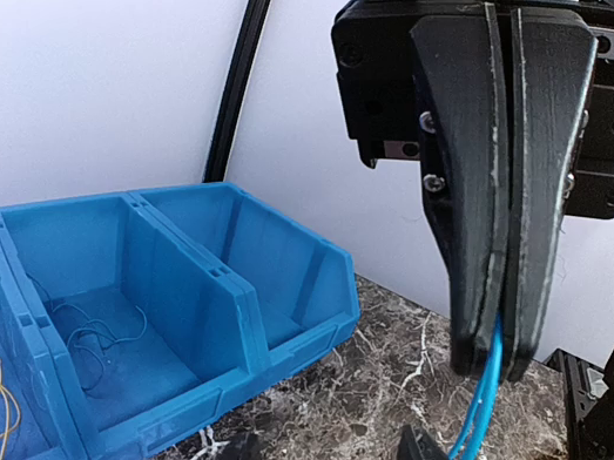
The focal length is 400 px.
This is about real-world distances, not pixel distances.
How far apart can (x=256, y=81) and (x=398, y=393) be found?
0.601m

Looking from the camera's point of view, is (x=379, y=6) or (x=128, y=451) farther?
(x=128, y=451)

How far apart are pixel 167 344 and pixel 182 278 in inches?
3.31

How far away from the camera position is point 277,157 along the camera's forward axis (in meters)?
0.746

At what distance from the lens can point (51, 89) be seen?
1.406ft

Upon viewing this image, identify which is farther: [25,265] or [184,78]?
[184,78]

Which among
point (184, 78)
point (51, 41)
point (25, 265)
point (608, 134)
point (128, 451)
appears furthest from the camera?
point (184, 78)

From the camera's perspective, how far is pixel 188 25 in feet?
1.911

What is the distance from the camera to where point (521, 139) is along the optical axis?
0.067m

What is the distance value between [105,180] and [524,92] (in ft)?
2.060

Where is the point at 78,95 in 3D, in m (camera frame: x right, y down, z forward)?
(-0.314, -0.184, 0.470)

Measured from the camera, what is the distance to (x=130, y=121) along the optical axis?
577mm

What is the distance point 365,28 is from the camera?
9.8 centimetres

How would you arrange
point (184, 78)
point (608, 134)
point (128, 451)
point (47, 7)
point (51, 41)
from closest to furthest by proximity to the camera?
1. point (608, 134)
2. point (128, 451)
3. point (47, 7)
4. point (51, 41)
5. point (184, 78)

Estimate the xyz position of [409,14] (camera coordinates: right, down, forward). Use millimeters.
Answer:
(26, -55, 91)

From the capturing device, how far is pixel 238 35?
2.288ft

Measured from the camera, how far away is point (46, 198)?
491mm

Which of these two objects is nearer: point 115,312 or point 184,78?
point 115,312

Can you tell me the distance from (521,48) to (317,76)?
2.113 ft

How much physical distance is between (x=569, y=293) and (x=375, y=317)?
332 mm

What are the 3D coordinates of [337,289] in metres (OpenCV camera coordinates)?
(0.032, 0.063, 0.422)

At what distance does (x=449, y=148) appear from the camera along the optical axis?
0.239 ft

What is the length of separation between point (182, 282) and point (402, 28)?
0.955ft
